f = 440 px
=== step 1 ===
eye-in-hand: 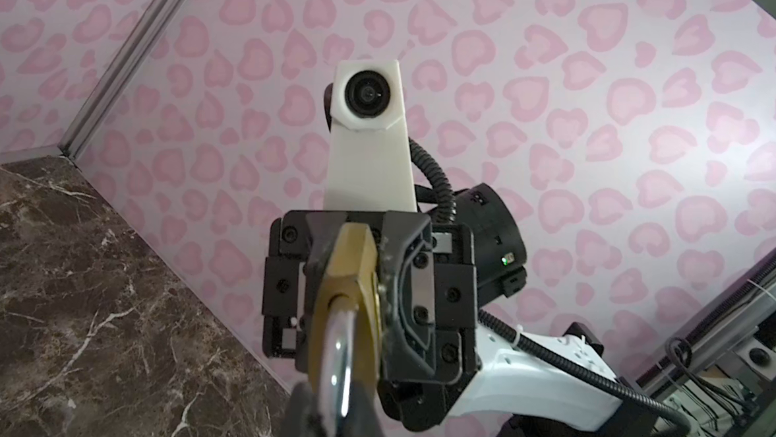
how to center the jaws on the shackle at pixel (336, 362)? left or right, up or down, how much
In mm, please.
3 millimetres right and 11 millimetres up in the end effector's frame.

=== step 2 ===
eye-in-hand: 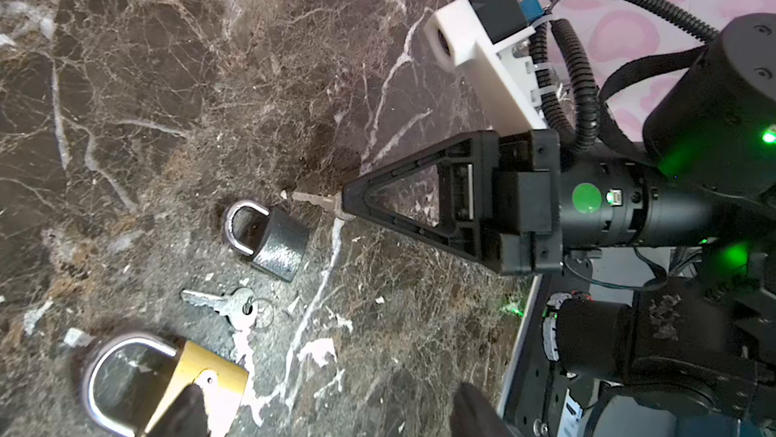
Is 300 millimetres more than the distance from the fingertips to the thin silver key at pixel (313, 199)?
yes

